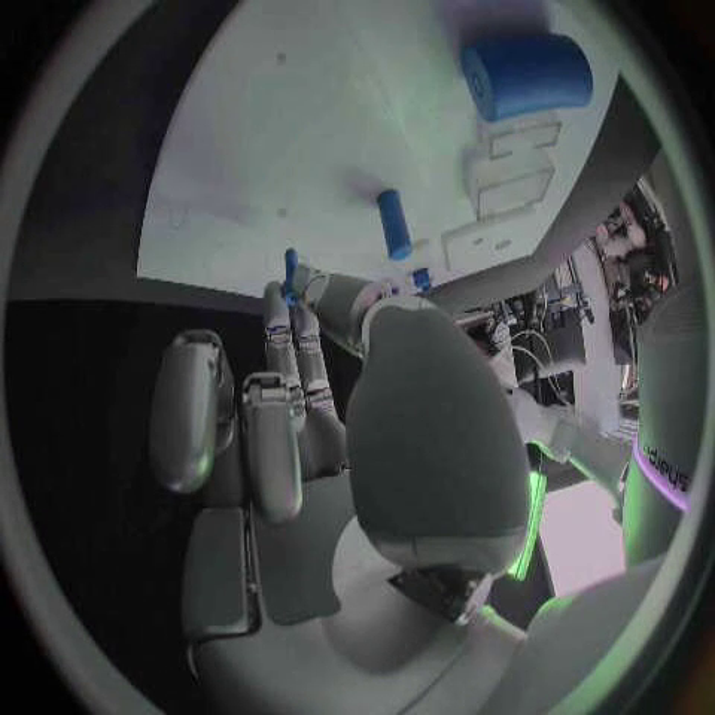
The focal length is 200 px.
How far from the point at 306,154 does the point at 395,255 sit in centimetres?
7.4

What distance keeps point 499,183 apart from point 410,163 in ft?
0.233

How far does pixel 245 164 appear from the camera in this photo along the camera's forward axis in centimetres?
8.2

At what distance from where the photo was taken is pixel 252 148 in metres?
0.075

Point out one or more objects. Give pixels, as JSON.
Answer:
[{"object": "small blue peg", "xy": [291, 271]}]

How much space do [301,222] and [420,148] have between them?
9.8 centimetres

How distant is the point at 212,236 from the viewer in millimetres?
126

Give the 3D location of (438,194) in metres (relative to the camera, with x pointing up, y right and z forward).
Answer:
(0.108, 0.072, 0.136)

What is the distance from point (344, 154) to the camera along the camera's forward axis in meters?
0.094

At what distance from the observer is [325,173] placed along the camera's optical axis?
10.4cm

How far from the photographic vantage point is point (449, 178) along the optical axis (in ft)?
0.393

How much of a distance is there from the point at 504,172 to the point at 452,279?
0.243 metres

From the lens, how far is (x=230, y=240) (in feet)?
0.454

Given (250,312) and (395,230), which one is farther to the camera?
(250,312)

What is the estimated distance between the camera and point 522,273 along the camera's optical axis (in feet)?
1.163

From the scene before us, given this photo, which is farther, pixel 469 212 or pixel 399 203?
pixel 469 212

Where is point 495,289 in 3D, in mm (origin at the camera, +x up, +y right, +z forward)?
(146, 386, 448)
